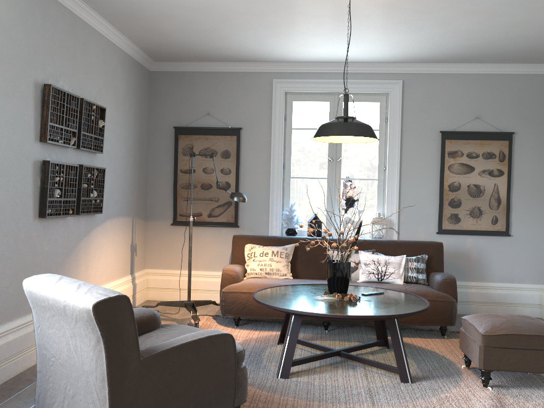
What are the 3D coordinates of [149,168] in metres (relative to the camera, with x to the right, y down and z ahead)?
(-1.43, -0.41, 6.36)

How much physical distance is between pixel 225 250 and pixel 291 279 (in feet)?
4.20

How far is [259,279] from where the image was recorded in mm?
5160

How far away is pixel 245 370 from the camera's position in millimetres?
2820

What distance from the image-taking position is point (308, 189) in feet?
20.5

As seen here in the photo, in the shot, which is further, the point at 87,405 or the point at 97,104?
the point at 97,104

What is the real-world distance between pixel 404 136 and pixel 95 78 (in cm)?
330

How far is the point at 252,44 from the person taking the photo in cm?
546

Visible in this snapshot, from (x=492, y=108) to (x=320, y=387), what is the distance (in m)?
3.97

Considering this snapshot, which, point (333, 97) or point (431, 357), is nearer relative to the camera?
point (431, 357)

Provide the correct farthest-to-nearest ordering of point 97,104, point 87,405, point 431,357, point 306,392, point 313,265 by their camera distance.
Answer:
point 313,265 > point 97,104 > point 431,357 > point 306,392 > point 87,405

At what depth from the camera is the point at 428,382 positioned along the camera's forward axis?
366 centimetres

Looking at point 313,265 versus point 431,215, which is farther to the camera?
point 431,215

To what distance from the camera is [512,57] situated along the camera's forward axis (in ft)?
18.5

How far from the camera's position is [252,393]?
335 cm

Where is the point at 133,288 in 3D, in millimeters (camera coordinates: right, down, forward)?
(-1481, 902, 5834)

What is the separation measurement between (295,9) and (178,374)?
3.09m

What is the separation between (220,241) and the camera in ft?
20.6

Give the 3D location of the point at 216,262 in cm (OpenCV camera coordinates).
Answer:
(-64, 67, 629)

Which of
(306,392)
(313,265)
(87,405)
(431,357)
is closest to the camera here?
(87,405)

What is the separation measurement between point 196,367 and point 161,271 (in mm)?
3895

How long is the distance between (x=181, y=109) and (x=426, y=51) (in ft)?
9.02

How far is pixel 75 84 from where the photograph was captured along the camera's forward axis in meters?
4.44
